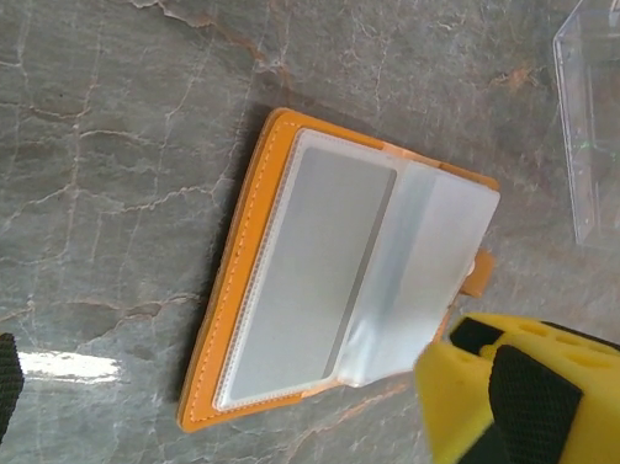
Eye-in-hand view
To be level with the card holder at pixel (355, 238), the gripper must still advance 7.9 cm.
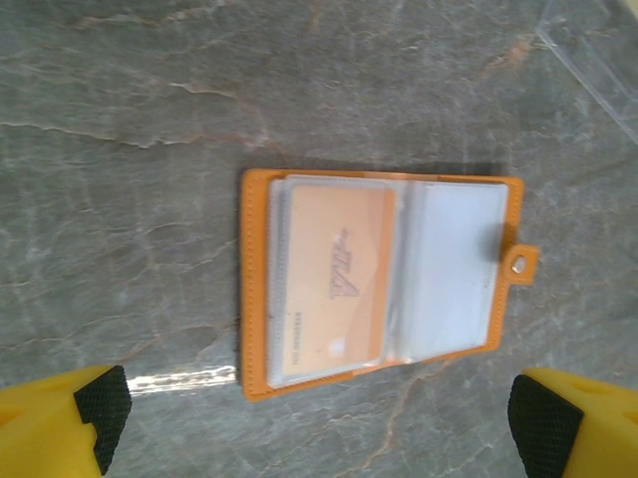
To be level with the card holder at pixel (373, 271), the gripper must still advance 9.5 cm.
